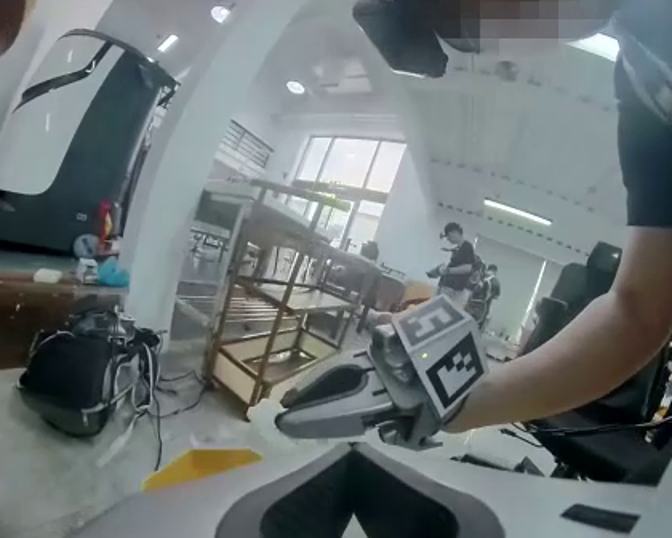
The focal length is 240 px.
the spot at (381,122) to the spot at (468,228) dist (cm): 340.4
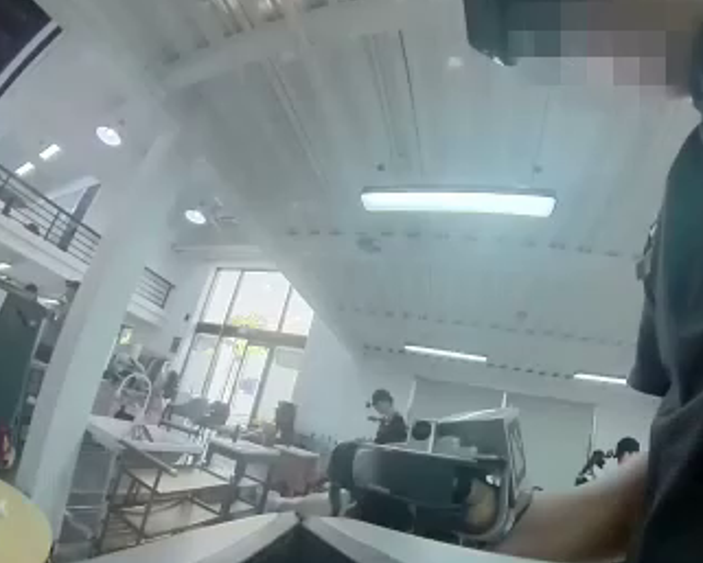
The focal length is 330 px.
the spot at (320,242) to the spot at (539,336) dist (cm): 309.1
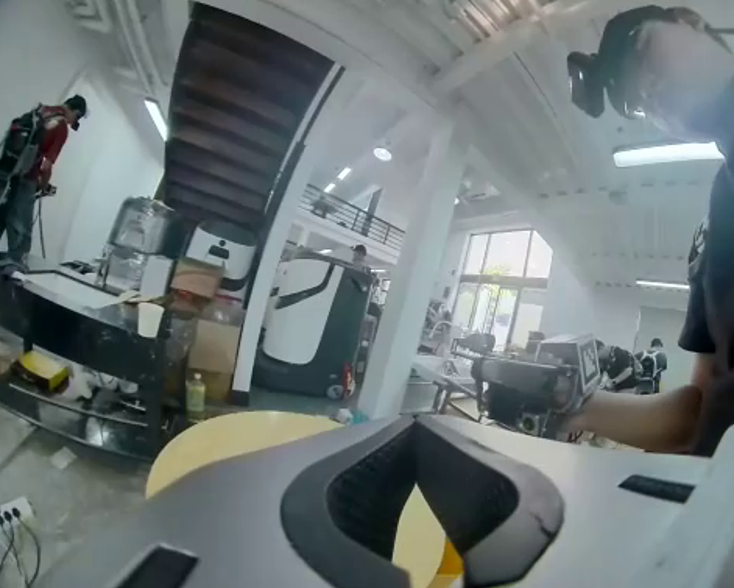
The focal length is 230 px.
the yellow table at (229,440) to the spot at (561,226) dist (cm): 384.1
